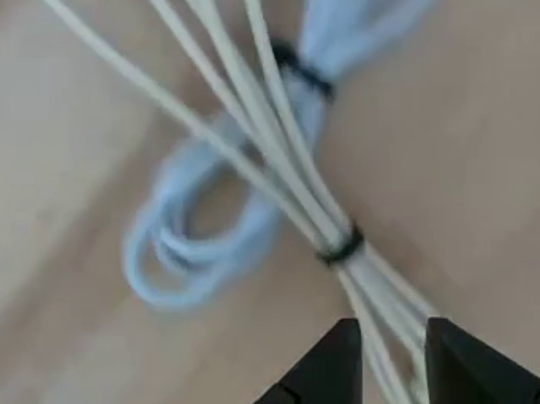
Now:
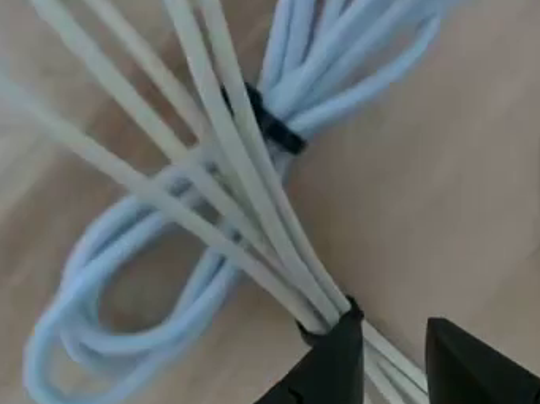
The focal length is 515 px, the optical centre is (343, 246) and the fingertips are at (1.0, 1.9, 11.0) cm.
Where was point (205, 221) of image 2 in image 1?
[249, 161]
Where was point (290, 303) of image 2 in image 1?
[310, 234]
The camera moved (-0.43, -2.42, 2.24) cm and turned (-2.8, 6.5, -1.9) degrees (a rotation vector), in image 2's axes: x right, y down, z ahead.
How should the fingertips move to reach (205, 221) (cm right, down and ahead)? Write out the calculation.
Same point in image 1: (249, 161)
Lens distortion: small
Corrected for the turn = (249, 161) rotated by (2.8, -6.5, 1.9) degrees = (189, 128)
Shift in y = 128 - 221 = -93 px
Pixels from centre = 128 - 246 = -118 px
Depth = (focal length * move down - pixels from centre * move ahead) / shift = (515 * (-2.42) - (-118) * 2.24) / (-93) = (-1246.3 - (-264.32)) / (-93) = -981.98 / (-93) = 10.6 cm
Right of the camera = (x - centre x) * depth / focal length = (205 - 343) * 10.6 / 515 = -2.8 cm
Down from the camera = (y - centre y) * depth / focal length = (221 - 246) * 10.6 / 515 = -0.5 cm
Offset = (right, down, depth) - fingertips = (-2.8, -0.5, 10.6) - (1.0, 1.9, 11.0) = (-3.8, -2.4, -0.4) cm
Is that point where the fingertips would close? no
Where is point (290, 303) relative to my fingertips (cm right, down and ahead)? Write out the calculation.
Same point in image 1: (310, 234)
Lens distortion: small
Corrected for the turn = (310, 234) rotated by (2.8, -6.5, 1.9) degrees = (251, 206)
Shift in y = 206 - 303 = -97 px
Pixels from centre = 206 - 246 = -40 px
Depth = (focal length * move down - pixels from centre * move ahead) / shift = (515 * (-2.42) - (-40) * 2.24) / (-97) = (-1246.3 - (-89.6)) / (-97) = -1156.7 / (-97) = 11.9 cm
Right of the camera = (x - centre x) * depth / focal length = (290 - 343) * 11.9 / 515 = -1.2 cm
Down from the camera = (y - centre y) * depth / focal length = (303 - 246) * 11.9 / 515 = 1.3 cm
Offset = (right, down, depth) - fingertips = (-1.2, 1.3, 11.9) - (1.0, 1.9, 11.0) = (-2.2, -0.6, 0.9) cm
Is that point where the fingertips would close? maybe
